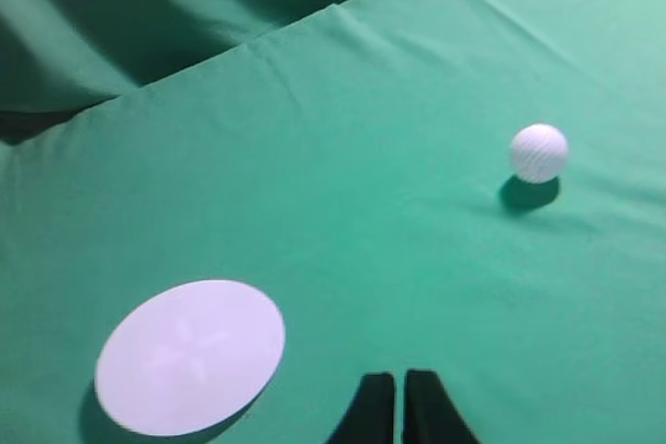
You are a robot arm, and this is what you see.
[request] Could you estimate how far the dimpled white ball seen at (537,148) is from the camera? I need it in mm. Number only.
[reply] 410
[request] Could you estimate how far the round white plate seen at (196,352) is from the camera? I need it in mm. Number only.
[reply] 394
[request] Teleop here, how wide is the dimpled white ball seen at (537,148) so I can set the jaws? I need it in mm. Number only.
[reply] 38
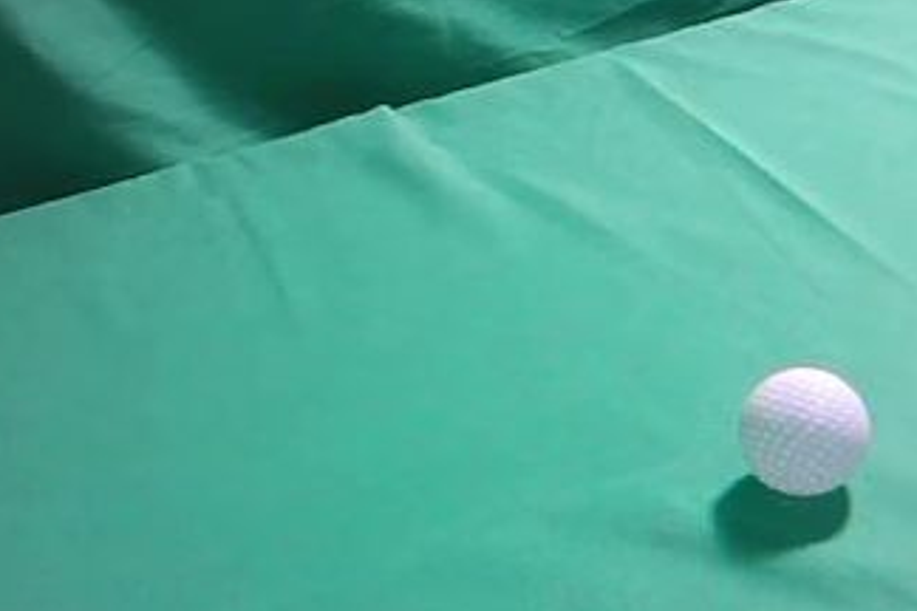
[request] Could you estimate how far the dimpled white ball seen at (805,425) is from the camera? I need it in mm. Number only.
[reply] 421
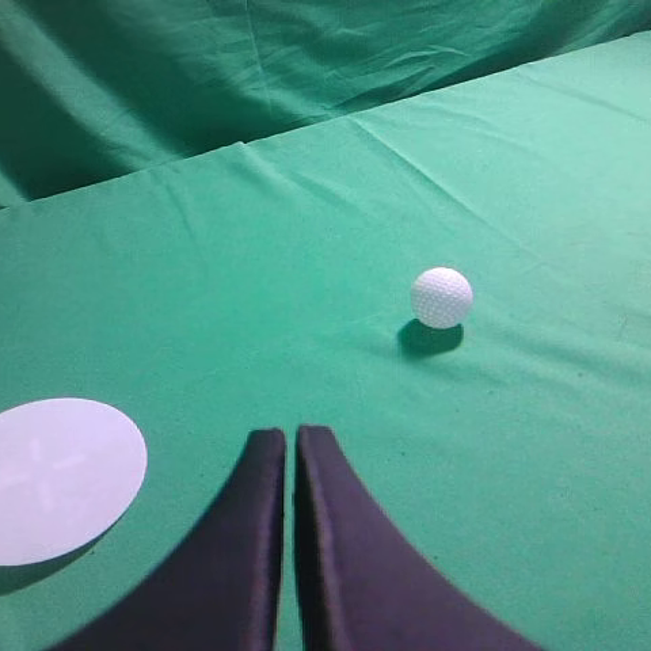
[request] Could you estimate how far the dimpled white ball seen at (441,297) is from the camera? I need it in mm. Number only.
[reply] 421
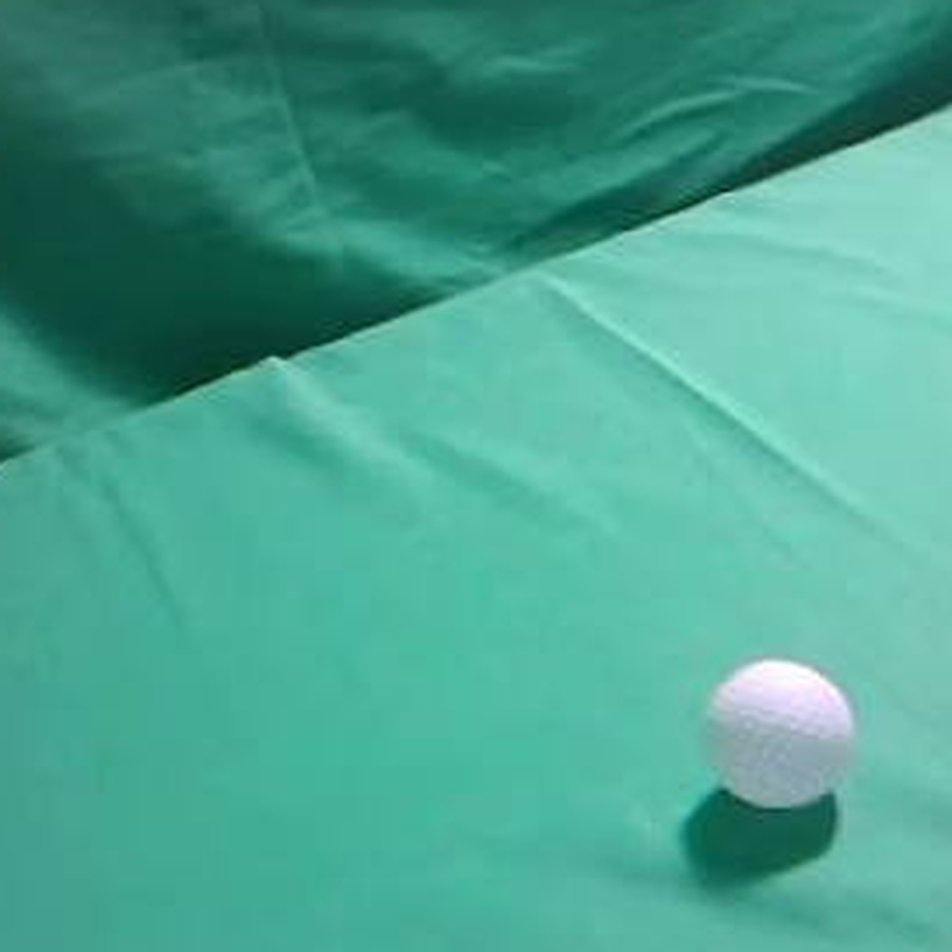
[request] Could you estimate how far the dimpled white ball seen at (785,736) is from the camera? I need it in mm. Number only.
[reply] 454
